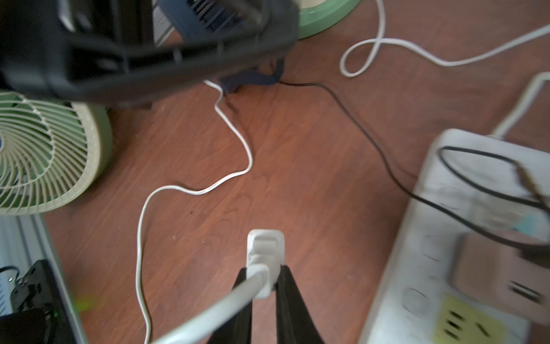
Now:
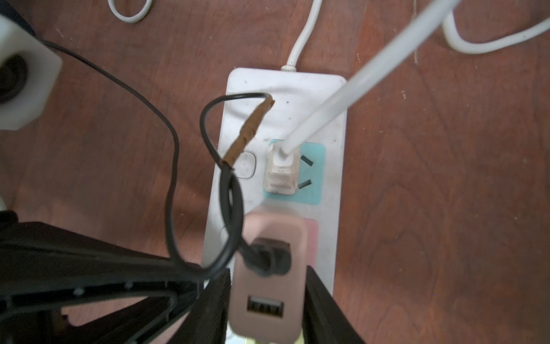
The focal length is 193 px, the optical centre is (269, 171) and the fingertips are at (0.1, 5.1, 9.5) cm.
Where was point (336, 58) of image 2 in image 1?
[539, 137]
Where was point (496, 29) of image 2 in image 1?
out of view
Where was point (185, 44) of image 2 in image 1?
[388, 98]
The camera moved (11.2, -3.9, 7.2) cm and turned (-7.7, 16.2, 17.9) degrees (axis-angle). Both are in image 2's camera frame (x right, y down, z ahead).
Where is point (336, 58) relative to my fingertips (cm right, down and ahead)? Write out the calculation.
Same point in image 1: (539, 137)
Lens distortion: small
Without the rotation = (539, 137) rotated by (7.7, -16.2, -17.9) degrees = (410, 65)
Shift in x = 410 - 336 = 74 px
Pixels from centre = 410 - 269 = 141 px
Depth = (focal length × move right - pixels from centre × move ahead) / shift = (193 × 11.2 - 141 × 7.2) / 74 = (2161.6 - 1015.2) / 74 = 1146.4 / 74 = 15.5 cm
Right of the camera ≈ 5.4 cm
Down from the camera ≈ -8.5 cm
From the fingertips = (right, down, depth) - fingertips = (5.4, -8.5, 15.5) - (0.1, 5.1, 9.5) = (5.3, -13.6, 6.0) cm
If I closed now, would that point be between the fingertips? no
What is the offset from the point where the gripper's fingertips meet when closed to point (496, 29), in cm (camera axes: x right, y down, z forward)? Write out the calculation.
Same point in image 1: out of view, so can't triangulate
Estimated depth ≈ 14.4 cm
Right of the camera ≈ 17.0 cm
Down from the camera ≈ -9.9 cm
From the fingertips = (right, down, depth) - fingertips = (17.0, -9.9, 14.4) - (0.1, 5.1, 9.5) = (16.9, -15.0, 4.9) cm
If I closed now, would that point be between the fingertips? no
